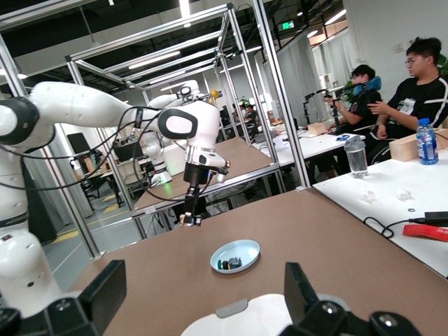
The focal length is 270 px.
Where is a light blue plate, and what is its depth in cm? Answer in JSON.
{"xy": [245, 248], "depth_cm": 100.7}
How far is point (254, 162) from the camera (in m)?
2.401
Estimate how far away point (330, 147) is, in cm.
213.9
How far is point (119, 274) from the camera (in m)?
0.141
